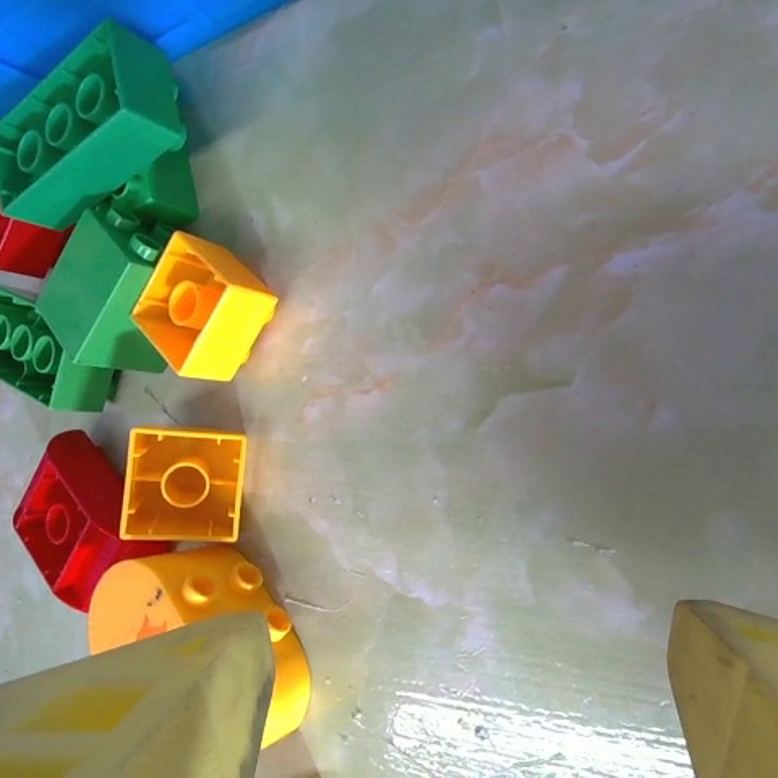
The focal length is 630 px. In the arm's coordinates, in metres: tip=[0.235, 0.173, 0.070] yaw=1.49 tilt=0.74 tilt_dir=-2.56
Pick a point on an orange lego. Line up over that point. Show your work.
Orange lego: at (203, 308)
Where the gripper would land: (595, 575)
Offset right in the image: about -0.105 m
Offset up in the image: about 0.074 m
Image right, in the arm's axes = (cos(yaw), sin(yaw)) = (cos(1.49), sin(1.49)) = (0.081, 0.997)
Image up, in the arm's axes = (-sin(yaw), cos(yaw)) = (-0.997, 0.081)
Move = offset right * image right + offset up * image up = -0.105 * (0.081, 0.997) + 0.074 * (-0.997, 0.081) = (-0.082, -0.099) m
Target = tip + move = (0.235, 0.173) + (-0.082, -0.099) = (0.153, 0.074) m
Distance to move = sqrt((-0.082)^2 + (-0.099)^2) = 0.129 m
Lined up before the move (within 0.02 m)? 0.129 >= 0.02, so no
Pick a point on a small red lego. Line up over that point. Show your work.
Small red lego: at (70, 509)
Where the gripper would land: (595, 575)
Offset right in the image: about -0.167 m
Offset up in the image: about 0.016 m
Image right, in the arm's axes = (cos(yaw), sin(yaw)) = (cos(1.49), sin(1.49)) = (0.081, 0.997)
Image up, in the arm's axes = (-sin(yaw), cos(yaw)) = (-0.997, 0.081)
Move = offset right * image right + offset up * image up = -0.167 * (0.081, 0.997) + 0.016 * (-0.997, 0.081) = (-0.029, -0.165) m
Target = tip + move = (0.235, 0.173) + (-0.029, -0.165) = (0.206, 0.008) m
Distance to move = sqrt((-0.029)^2 + (-0.165)^2) = 0.168 m
Lined up before the move (within 0.02 m)? 0.168 >= 0.02, so no
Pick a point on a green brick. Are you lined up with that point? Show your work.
Green brick: at (12, 344)
Where the gripper would land: (595, 575)
Offset right in the image: about -0.206 m
Offset up in the image: about 0.075 m
Image right, in the arm's axes = (cos(yaw), sin(yaw)) = (cos(1.49), sin(1.49)) = (0.081, 0.997)
Image up, in the arm's axes = (-sin(yaw), cos(yaw)) = (-0.997, 0.081)
Move = offset right * image right + offset up * image up = -0.206 * (0.081, 0.997) + 0.075 * (-0.997, 0.081) = (-0.091, -0.199) m
Target = tip + move = (0.235, 0.173) + (-0.091, -0.199) = (0.144, -0.026) m
Distance to move = sqrt((-0.091)^2 + (-0.199)^2) = 0.219 m
Lined up (within 0.02 m)? 0.219 >= 0.02, so no
